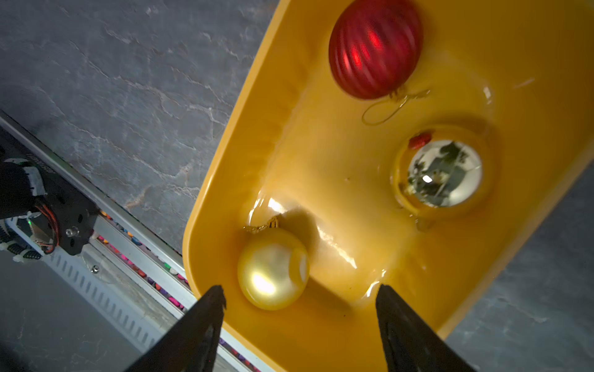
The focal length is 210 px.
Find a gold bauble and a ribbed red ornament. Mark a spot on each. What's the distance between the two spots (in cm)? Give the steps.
Gold bauble: at (273, 267), depth: about 15.2 cm
Ribbed red ornament: at (376, 39), depth: about 11.7 cm
Difference in the image plane: about 14.6 cm
Depth difference = 15.2 - 11.7 = 3.5 cm
Total distance = sqrt(difference in the image plane^2 + depth difference^2) = sqrt(14.6^2 + 3.5^2) = 15.0 cm
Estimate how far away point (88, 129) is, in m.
0.24
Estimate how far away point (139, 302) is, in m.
0.25
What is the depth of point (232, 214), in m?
0.19
